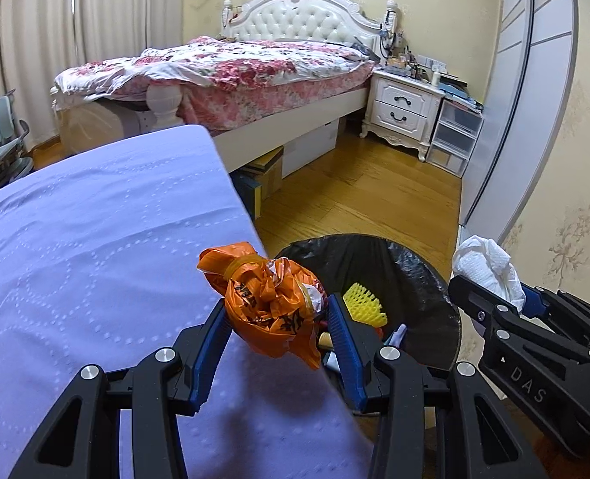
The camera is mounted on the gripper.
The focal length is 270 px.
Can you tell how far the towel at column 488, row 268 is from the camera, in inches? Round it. I'd say 5 inches.
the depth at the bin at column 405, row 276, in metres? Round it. It's roughly 0.38 metres from the lens.
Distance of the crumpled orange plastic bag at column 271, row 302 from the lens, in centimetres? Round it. 10 centimetres from the camera.
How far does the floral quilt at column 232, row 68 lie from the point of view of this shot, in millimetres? I'd estimate 686 millimetres.
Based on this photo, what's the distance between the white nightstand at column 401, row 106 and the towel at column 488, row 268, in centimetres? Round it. Just about 188 centimetres.
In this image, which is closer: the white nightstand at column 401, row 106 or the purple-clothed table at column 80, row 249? The purple-clothed table is closer.
